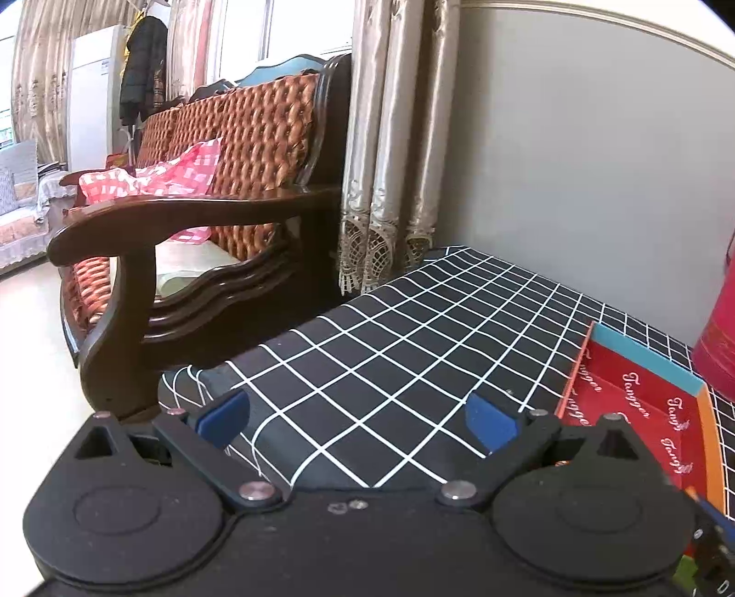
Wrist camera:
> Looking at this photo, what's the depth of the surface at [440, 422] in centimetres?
approximately 25.1 cm
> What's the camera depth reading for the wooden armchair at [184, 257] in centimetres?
approximately 68.1 cm
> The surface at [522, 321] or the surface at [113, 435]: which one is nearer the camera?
the surface at [113, 435]
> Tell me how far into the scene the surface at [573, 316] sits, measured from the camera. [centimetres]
approximately 43.1 cm
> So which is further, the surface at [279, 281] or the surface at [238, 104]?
the surface at [238, 104]
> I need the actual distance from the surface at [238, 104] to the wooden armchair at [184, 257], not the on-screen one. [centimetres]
approximately 50.1 cm
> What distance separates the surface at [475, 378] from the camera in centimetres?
approximately 29.9 cm
